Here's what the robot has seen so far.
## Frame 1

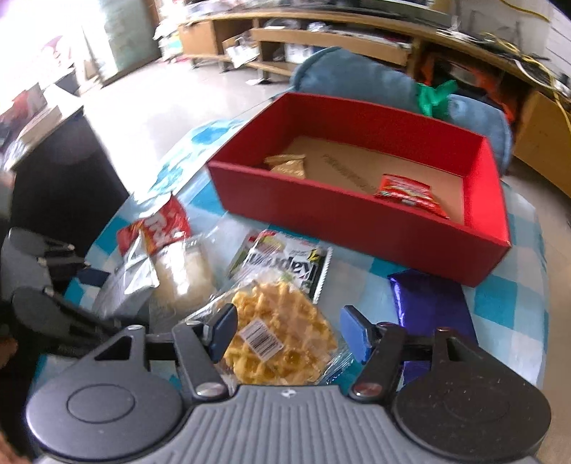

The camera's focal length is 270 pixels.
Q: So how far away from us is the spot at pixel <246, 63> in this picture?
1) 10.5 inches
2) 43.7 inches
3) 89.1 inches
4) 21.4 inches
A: 2
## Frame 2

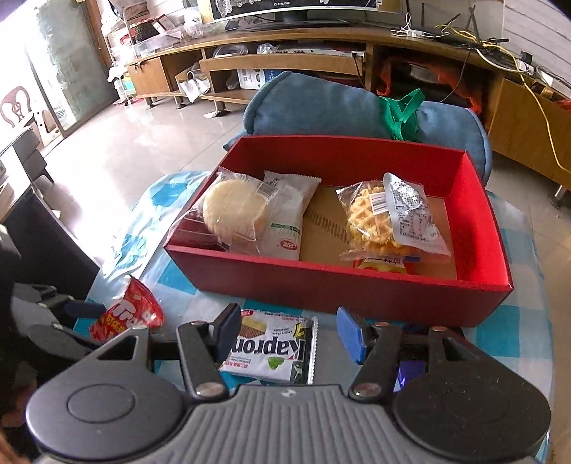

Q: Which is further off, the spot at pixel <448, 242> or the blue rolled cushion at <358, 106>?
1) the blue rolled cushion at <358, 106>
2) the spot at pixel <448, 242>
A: 1
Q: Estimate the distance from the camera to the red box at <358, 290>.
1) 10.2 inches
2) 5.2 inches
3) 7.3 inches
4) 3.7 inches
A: 3
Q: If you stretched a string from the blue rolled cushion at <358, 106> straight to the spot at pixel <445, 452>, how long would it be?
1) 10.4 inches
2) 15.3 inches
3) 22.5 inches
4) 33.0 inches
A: 2
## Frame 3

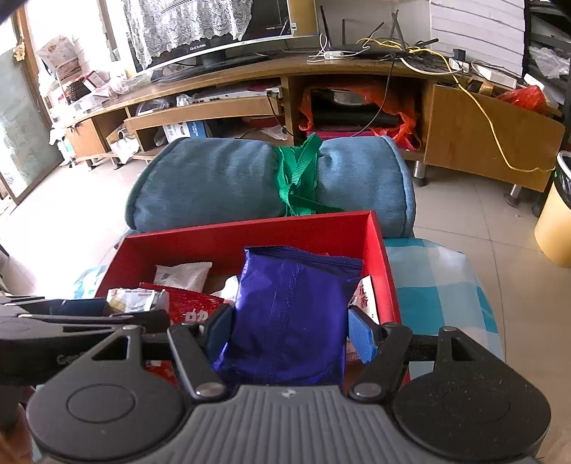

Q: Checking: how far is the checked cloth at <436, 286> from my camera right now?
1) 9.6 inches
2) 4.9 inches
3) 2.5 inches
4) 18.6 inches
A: 1
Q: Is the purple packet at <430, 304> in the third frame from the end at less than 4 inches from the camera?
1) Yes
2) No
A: 2
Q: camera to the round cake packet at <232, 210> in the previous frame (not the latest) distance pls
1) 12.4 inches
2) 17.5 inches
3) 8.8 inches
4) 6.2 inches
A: 3
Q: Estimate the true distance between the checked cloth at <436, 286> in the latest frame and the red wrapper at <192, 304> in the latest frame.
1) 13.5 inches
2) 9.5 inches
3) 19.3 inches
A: 2
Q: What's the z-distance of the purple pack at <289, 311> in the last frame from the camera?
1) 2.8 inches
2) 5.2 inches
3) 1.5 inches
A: 2
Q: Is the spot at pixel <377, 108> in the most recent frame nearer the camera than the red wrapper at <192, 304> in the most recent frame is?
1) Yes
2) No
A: 2
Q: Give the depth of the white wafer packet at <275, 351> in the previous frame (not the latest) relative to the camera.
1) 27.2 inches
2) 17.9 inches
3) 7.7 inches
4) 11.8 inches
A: 3
